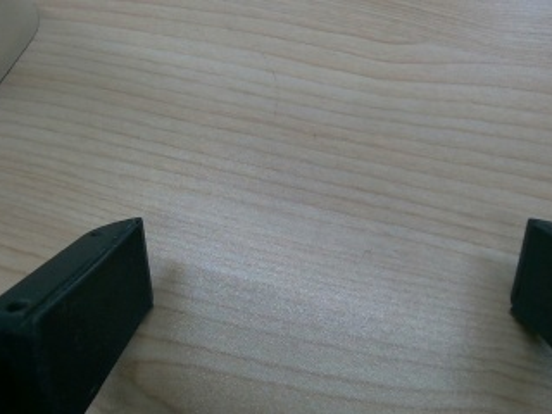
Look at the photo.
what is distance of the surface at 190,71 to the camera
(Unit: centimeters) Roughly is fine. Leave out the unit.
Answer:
15
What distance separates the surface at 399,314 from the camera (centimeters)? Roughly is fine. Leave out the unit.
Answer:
10
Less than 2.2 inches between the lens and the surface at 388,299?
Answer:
no
